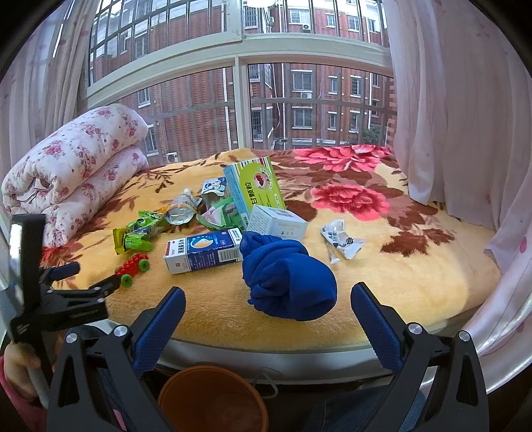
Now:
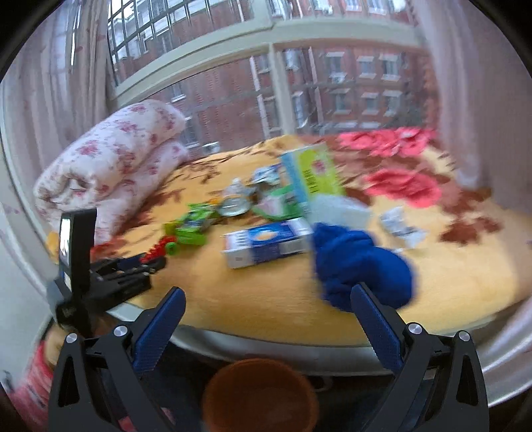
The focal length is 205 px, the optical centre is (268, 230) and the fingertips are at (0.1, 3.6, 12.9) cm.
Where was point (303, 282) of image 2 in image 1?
[236, 289]
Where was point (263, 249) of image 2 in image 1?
[200, 256]
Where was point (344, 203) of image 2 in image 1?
[280, 214]
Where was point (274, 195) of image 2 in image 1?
[218, 205]
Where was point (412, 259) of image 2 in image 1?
[349, 268]
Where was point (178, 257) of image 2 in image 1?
[124, 262]
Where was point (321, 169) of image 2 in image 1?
[264, 182]
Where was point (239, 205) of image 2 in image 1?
[185, 214]
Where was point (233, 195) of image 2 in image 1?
[181, 204]
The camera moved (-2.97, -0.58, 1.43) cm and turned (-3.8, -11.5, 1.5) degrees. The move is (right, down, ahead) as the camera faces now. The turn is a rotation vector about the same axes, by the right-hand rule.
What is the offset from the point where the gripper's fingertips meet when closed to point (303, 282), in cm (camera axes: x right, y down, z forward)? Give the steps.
Same point in image 1: (236, 289)
Lens distortion: too large to triangulate
Estimated depth ≈ 23.9 cm
Right of the camera ≈ 4.2 cm
Down from the camera ≈ 6.3 cm
From the fingertips = (right, down, depth) - fingertips = (4.2, 6.3, 23.9) - (0.1, 3.6, 12.9) = (4.1, 2.7, 11.0) cm
Between the fingers? no
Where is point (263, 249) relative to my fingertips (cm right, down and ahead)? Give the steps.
Same point in image 1: (200, 256)
Lens distortion: too large to triangulate
Estimated depth ≈ 26.3 cm
Right of the camera = (x - centre x) · depth / focal length = (263 - 268) · 26.3 / 205 = -0.6 cm
Down from the camera = (y - centre y) · depth / focal length = (249 - 230) · 26.3 / 205 = 2.4 cm
From the fingertips = (right, down, depth) - fingertips = (-0.6, 2.4, 26.3) - (0.1, 3.6, 12.9) = (-0.7, -1.2, 13.4) cm
Between the fingers? no
